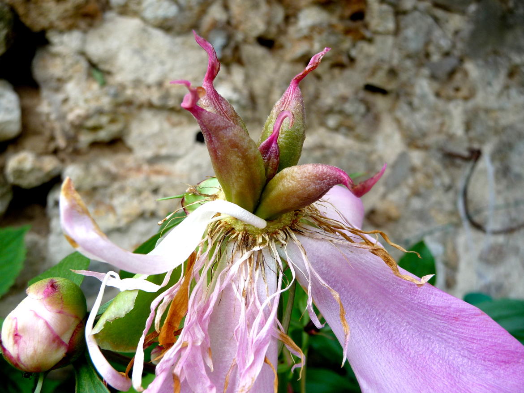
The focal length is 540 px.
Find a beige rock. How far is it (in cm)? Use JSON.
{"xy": [31, 169], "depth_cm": 31.9}
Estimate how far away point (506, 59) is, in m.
0.456
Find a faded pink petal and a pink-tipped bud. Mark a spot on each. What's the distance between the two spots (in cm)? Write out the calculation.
Faded pink petal: at (132, 261), depth ≈ 11.8 cm
Pink-tipped bud: at (298, 123), depth ≈ 14.3 cm
Gap in the image plane ≈ 5.1 cm
Depth gap = 14.3 − 11.8 = 2.5 cm
Straight-line distance = √(gap in the image plane² + depth gap²) = √(5.1² + 2.5²) = 5.7 cm
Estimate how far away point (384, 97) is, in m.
0.438
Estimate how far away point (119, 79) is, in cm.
33.3
